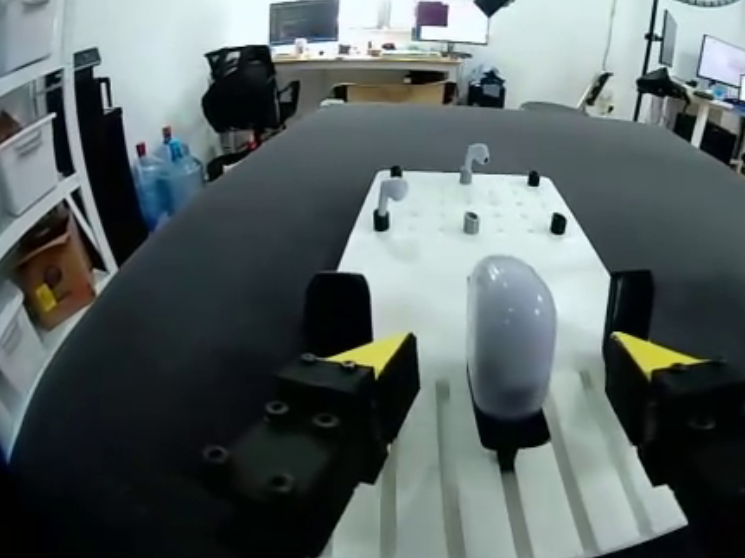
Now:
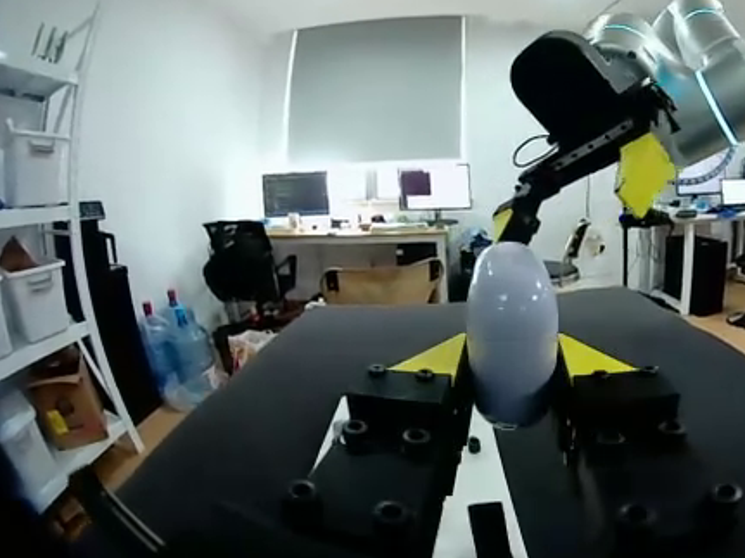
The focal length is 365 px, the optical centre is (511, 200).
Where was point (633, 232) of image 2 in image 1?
[647, 98]
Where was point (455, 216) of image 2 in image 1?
[469, 50]
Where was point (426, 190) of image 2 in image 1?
[442, 22]
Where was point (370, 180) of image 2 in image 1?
[384, 9]
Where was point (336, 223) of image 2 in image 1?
[344, 49]
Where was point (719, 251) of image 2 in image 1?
[727, 141]
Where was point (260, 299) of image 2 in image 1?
[258, 127]
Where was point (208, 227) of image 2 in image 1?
[210, 56]
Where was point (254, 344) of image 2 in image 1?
hidden
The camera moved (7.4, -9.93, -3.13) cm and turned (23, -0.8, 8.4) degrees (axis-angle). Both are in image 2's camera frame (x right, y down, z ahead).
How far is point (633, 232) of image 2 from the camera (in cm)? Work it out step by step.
Match in image 1: (647, 98)
Lens distortion: too large to triangulate
Depth ~ 289.9 cm
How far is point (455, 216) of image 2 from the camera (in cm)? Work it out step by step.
Match in image 1: (469, 50)
Lens distortion: too large to triangulate
Depth ~ 286.6 cm
